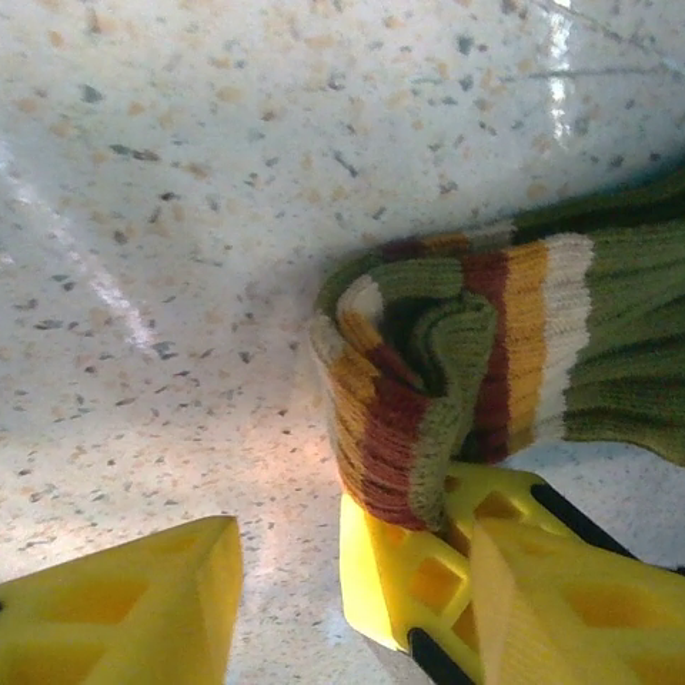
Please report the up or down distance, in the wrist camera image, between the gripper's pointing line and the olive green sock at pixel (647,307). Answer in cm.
up by 1.9 centimetres

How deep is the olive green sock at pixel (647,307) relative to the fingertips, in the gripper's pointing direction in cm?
5.7 centimetres

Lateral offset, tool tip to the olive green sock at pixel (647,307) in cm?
right by 7.1 centimetres

